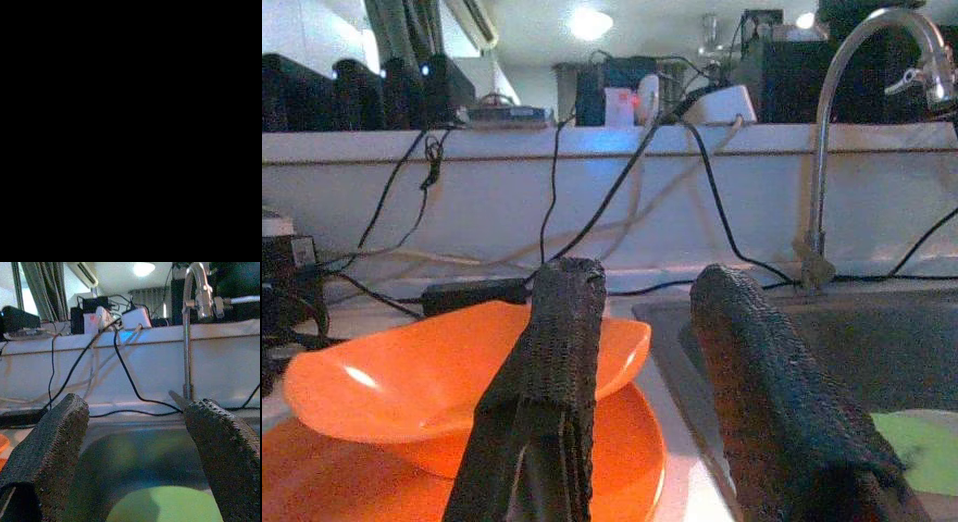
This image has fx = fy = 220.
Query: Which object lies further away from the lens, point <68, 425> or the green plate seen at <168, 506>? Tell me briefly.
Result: The green plate seen at <168, 506>, it's more distant.
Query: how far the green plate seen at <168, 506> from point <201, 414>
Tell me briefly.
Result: Around 0.423 meters, point to point.
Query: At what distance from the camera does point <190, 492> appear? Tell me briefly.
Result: Point <190, 492> sits about 0.467 meters away.
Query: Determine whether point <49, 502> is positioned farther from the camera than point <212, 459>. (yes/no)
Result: no
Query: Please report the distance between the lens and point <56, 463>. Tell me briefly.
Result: Maybe 0.066 meters.
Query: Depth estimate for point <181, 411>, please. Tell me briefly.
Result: It's about 0.590 meters away.
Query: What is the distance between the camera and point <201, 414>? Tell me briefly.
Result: Its depth is about 0.093 meters.
